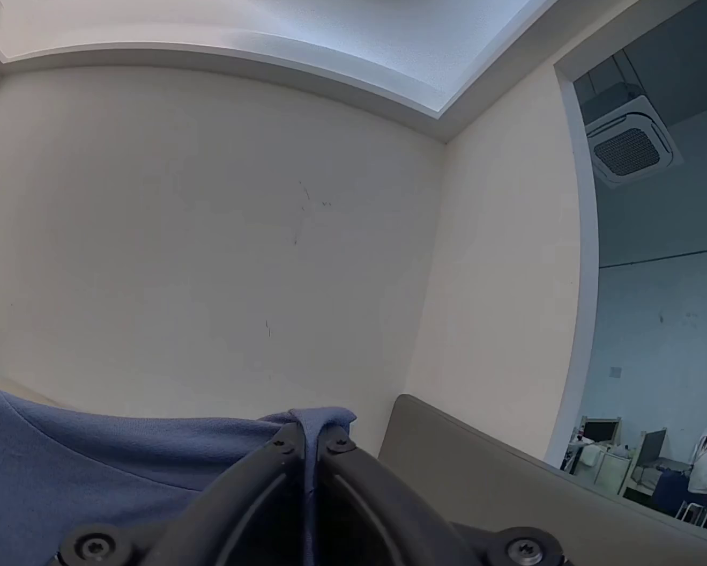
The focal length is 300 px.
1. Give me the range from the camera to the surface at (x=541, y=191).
34.7 in
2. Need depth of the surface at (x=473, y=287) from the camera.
44.8 in
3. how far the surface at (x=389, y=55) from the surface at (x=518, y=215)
47.1 in
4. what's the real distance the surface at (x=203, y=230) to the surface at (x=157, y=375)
26.4 in
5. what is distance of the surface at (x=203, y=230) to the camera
47.3 in
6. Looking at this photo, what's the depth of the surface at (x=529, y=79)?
38.3 in
